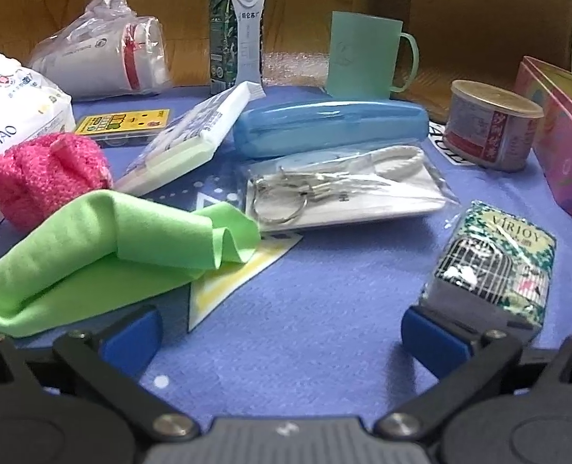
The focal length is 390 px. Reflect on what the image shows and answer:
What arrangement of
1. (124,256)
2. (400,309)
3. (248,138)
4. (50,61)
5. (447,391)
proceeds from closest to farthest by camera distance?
(447,391) < (124,256) < (400,309) < (248,138) < (50,61)

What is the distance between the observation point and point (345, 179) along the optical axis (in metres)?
0.21

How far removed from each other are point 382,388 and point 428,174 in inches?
5.37

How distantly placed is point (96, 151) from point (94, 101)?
0.22 meters

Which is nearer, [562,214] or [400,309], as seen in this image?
[400,309]

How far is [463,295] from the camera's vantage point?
0.15 metres

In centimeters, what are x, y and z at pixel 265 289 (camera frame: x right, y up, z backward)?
(-0.9, -2.6, -17.1)

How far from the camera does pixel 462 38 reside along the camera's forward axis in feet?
1.44

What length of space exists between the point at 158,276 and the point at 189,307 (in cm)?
1.9

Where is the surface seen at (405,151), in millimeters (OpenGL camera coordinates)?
(74, 50, -227)

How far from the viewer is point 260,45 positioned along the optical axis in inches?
14.77

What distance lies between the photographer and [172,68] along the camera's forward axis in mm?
434

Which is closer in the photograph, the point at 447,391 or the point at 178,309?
the point at 447,391

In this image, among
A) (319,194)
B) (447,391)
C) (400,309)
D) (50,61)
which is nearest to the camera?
(447,391)

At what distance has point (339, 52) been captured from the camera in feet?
1.27

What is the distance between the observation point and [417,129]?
263mm

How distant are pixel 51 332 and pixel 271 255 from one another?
0.362ft

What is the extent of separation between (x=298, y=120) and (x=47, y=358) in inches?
7.85

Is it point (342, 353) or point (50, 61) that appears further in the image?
point (50, 61)

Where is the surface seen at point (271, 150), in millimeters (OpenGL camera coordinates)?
(-9, 50, -235)

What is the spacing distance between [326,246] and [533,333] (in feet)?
0.36

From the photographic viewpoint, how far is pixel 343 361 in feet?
0.47

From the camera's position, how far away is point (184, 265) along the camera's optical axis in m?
0.15
